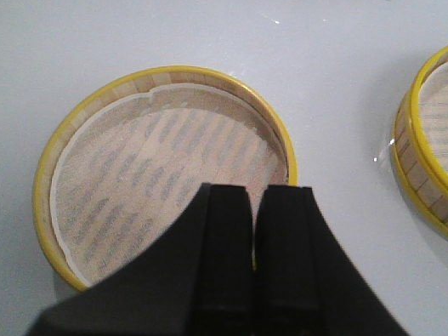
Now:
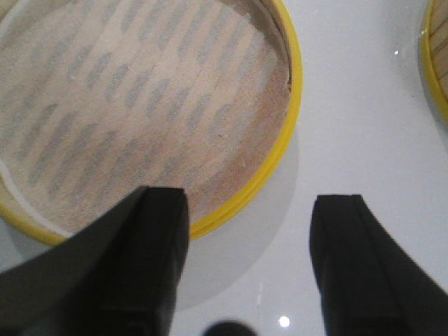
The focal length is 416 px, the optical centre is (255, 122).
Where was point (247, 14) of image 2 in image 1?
[254, 128]
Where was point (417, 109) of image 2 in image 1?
[393, 199]
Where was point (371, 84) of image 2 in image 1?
[354, 180]
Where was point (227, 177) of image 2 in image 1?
hidden
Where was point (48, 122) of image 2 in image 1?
[100, 212]
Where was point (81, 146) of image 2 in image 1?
[124, 232]
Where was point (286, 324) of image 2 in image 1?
out of view
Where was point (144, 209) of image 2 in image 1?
on the gripper
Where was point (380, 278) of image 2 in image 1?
on the gripper
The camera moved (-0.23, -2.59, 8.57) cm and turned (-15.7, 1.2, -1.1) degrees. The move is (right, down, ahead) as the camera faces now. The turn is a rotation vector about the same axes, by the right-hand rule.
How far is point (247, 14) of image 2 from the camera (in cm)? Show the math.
Same point in image 1: (254, 128)
Lens distortion: small
Without the rotation = (254, 128) rotated by (15.7, -1.2, 1.1) degrees = (246, 11)
Parallax in y = 11 - 14 = -3 px, too small to triangulate
Depth by eye: about 31.7 cm
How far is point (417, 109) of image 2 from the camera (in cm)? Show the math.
Same point in image 1: (393, 199)
Lens distortion: small
Without the rotation = (393, 199) rotated by (15.7, -1.2, 1.1) degrees = (381, 86)
Parallax in x = 381 - 417 = -36 px
Pixels from centre = 381 - 255 = 126 px
Depth = (focal length * move right - pixels from centre * move ahead) / parallax = (416 * (-0.23) - 126 * 8.57) / (-36) = (-95.68 - 1079.82) / (-36) = -1175.5 / (-36) = 32.7 cm
